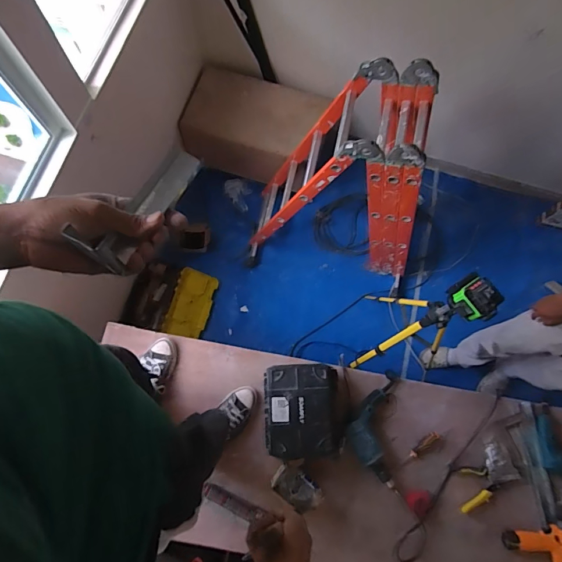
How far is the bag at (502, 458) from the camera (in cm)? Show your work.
Edge pixels: (492, 437), (503, 483)
Actual span ≈ 15.5 cm
Apparent span = √((503 - 492)² + (483 - 437)²) = 47 px
Focal length ≈ 400 px
Distance = focal length × actual span / apparent span = 400 × 15.5 / 47 = 131.9 cm
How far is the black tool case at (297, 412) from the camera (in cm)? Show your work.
Edge pixels: (303, 363), (303, 459)
Actual span ≈ 31.0 cm
Apparent span = 459 - 363 = 96 px
Distance = focal length × actual span / apparent span = 400 × 31.0 / 96 = 129.2 cm
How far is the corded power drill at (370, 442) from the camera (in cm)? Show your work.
Edge pixels: (390, 372), (390, 489)
Actual span ≈ 36.8 cm
Apparent span = 489 - 372 = 117 px
Distance = focal length × actual span / apparent span = 400 × 36.8 / 117 = 125.8 cm
